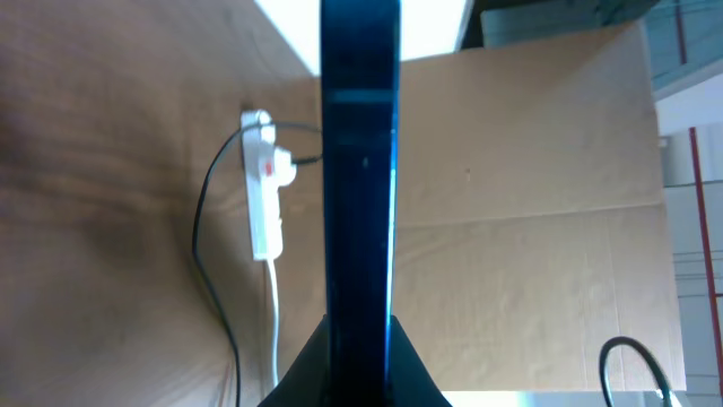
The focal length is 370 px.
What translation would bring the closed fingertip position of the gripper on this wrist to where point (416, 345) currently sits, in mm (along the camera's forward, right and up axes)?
(829, 132, -322)

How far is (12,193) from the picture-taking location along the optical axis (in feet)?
0.69

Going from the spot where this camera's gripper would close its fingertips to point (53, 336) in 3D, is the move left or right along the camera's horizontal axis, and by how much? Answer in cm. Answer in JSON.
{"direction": "left", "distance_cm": 19.2}

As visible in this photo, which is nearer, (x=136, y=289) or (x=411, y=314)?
(x=136, y=289)

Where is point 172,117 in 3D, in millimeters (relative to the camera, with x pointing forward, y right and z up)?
(361, -190, 86)

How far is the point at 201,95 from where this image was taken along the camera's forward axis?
0.42 metres

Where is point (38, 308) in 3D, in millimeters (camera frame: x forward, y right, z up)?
(218, -196, -62)

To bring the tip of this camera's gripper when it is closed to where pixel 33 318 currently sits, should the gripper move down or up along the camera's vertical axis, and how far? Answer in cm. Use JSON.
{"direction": "down", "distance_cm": 3.4}

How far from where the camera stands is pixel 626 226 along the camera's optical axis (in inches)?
32.92

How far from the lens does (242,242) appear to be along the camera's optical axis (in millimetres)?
485

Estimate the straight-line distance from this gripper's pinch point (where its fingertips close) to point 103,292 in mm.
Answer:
255

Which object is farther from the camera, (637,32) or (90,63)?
(637,32)

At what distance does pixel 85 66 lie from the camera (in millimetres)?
265

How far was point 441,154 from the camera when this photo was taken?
0.92 m

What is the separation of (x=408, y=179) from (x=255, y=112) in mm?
487

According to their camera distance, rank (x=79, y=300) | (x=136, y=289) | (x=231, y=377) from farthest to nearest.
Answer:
(x=231, y=377) > (x=136, y=289) > (x=79, y=300)

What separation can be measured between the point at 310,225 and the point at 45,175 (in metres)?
0.59

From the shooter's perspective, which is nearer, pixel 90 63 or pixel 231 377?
pixel 90 63

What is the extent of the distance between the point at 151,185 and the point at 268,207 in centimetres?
20.5

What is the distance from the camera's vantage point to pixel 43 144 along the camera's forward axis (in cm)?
23.0

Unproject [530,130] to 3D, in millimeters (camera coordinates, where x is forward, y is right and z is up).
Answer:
(877, 398, 176)

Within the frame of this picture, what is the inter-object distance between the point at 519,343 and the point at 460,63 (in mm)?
696

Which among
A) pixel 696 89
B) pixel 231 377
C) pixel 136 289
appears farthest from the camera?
pixel 696 89

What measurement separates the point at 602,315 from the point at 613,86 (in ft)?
1.75

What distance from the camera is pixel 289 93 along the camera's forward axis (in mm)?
754

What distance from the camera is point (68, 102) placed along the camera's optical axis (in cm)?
24.9

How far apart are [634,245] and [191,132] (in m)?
0.93
